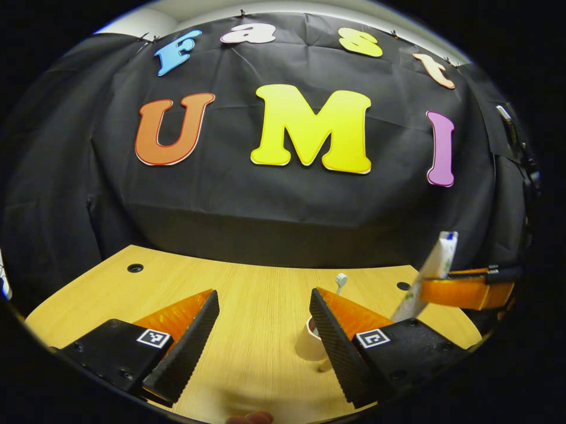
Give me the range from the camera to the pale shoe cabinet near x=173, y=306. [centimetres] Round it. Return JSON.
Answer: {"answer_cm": null}
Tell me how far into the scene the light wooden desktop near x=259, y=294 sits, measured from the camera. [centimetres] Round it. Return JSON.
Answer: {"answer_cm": 43}
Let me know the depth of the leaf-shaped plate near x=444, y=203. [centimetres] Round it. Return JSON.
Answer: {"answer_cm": null}
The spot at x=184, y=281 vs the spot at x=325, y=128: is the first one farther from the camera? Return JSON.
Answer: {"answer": false}
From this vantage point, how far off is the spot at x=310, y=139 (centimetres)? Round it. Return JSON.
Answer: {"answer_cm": 49}
